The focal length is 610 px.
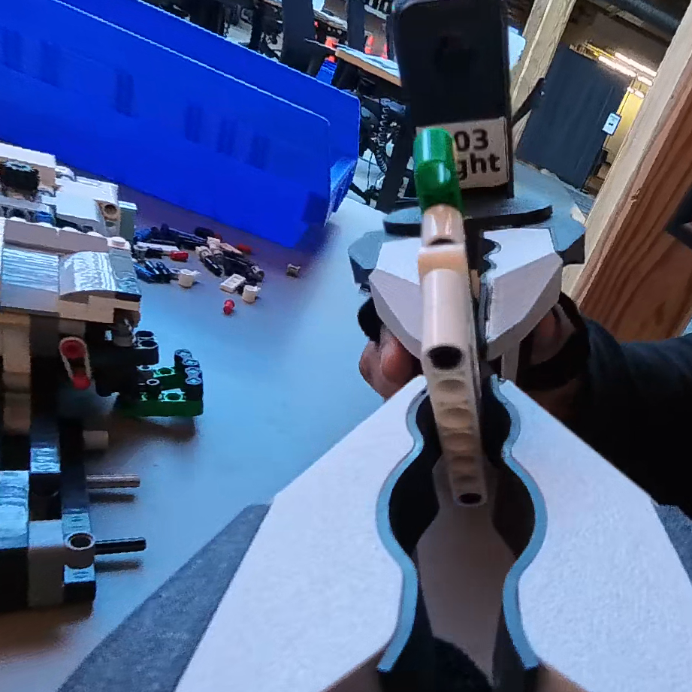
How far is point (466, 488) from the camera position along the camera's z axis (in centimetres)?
12.5

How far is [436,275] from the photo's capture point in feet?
0.340

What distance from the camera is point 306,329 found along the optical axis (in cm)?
40.5

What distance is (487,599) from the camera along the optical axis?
229 mm

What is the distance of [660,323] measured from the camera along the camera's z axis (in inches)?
32.99

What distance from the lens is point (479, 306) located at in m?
0.166

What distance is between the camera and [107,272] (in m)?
0.250

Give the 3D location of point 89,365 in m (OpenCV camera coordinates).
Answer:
(-0.092, 0.011, 0.255)

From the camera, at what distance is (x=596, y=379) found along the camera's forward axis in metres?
0.357

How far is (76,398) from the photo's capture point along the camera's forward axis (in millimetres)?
282
